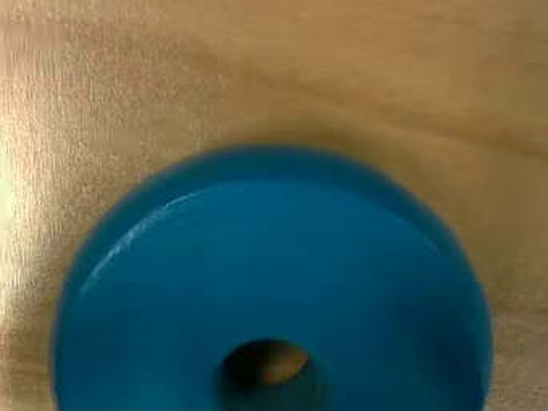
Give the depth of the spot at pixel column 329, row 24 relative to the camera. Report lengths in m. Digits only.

0.100

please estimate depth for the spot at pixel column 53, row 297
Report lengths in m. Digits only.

0.106

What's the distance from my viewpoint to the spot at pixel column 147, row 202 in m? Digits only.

0.085

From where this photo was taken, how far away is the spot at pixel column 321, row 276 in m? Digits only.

0.086

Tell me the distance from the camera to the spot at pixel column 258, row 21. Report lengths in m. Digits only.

0.099

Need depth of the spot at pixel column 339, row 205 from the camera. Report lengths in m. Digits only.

0.085

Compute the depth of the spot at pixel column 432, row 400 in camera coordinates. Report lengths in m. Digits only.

0.091

